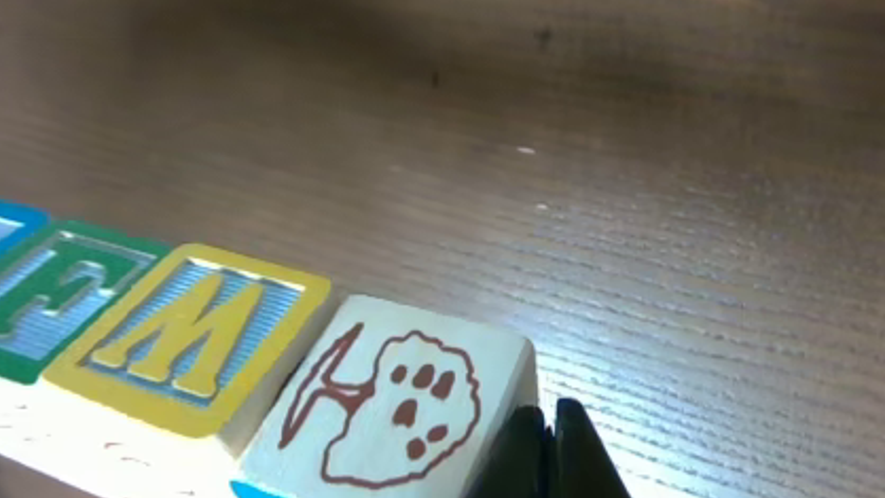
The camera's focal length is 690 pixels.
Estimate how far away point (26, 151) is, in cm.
27.3
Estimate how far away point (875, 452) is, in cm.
18.0
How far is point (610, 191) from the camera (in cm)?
20.1
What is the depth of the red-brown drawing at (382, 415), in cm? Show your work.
Actual span: about 2.3 cm
Edges: (352, 484), (420, 331)
Span in pixels = sqrt((420 - 352)^2 + (484 - 331)^2) = 167 px
Depth = focal length * actual span / span in pixels = 690 * 2.3 / 167 = 9.5 cm
